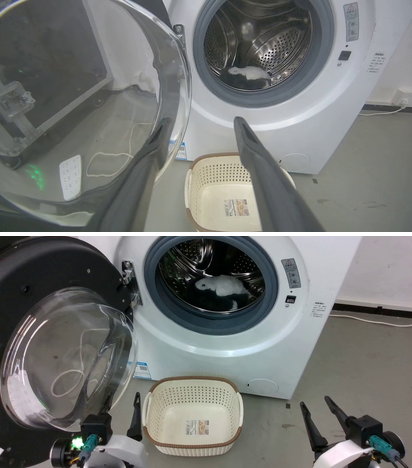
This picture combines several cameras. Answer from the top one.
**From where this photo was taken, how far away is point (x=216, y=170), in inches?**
22.9

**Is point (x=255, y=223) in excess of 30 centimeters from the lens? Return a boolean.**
true

